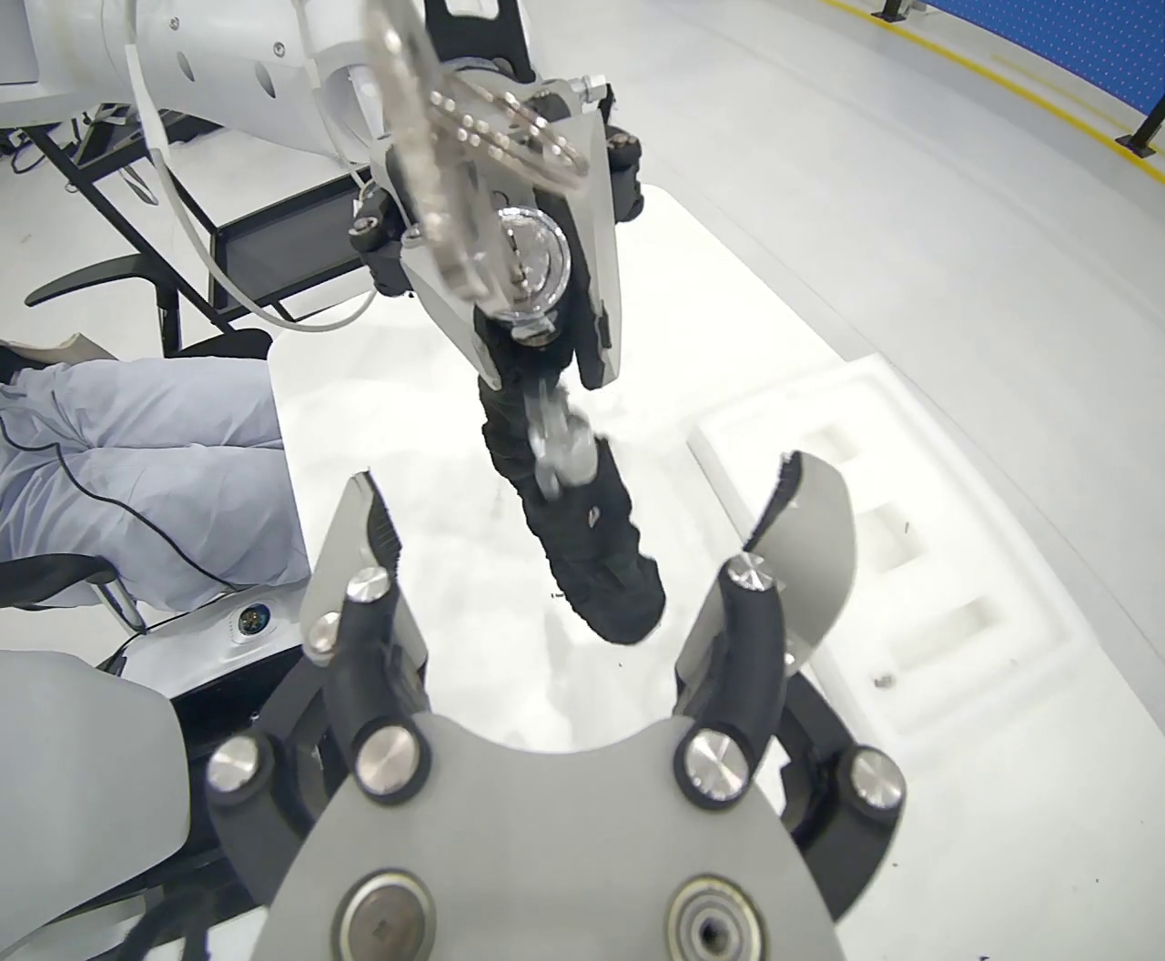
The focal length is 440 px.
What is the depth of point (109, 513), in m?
0.51
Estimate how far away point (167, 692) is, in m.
0.61
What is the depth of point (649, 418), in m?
0.46
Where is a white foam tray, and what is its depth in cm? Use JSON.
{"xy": [957, 622], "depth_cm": 32.2}
